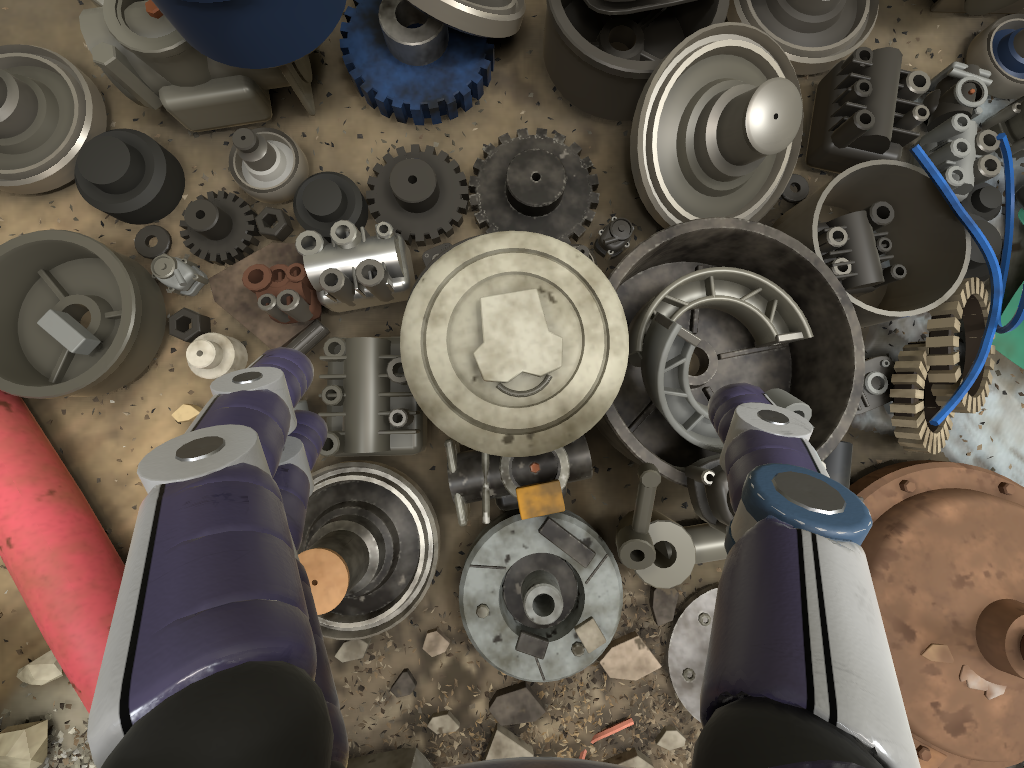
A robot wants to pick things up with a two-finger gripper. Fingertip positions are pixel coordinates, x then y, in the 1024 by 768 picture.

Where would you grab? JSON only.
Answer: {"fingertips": [[74, 198], [195, 158]]}

